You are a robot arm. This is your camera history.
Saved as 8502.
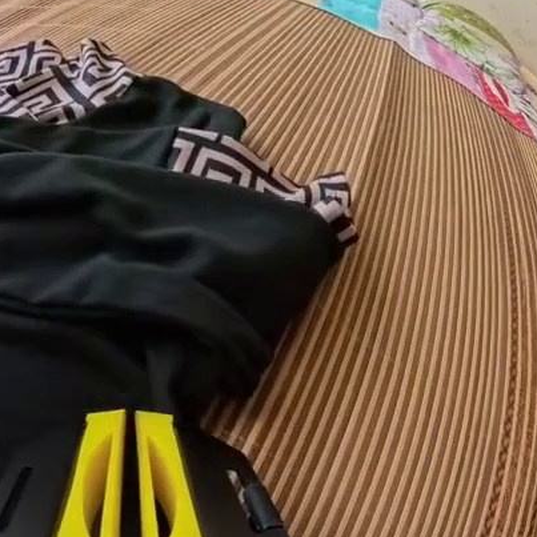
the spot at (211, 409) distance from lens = 161 mm
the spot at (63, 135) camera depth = 222 mm
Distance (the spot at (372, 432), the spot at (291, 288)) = 83 mm
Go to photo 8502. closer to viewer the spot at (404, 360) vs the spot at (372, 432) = The spot at (372, 432)
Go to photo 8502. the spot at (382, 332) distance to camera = 222 mm
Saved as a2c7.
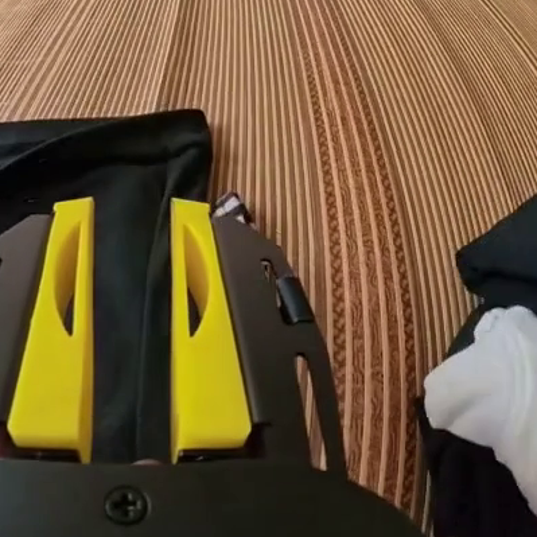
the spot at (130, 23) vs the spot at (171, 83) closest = The spot at (171, 83)
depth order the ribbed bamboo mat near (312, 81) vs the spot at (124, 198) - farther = The ribbed bamboo mat near (312, 81)
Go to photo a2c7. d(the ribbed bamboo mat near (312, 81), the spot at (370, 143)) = 104 mm
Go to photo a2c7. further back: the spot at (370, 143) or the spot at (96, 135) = The spot at (370, 143)
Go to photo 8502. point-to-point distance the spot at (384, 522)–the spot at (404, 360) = 90 mm
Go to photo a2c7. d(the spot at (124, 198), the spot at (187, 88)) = 169 mm
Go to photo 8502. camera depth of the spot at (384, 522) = 157 mm
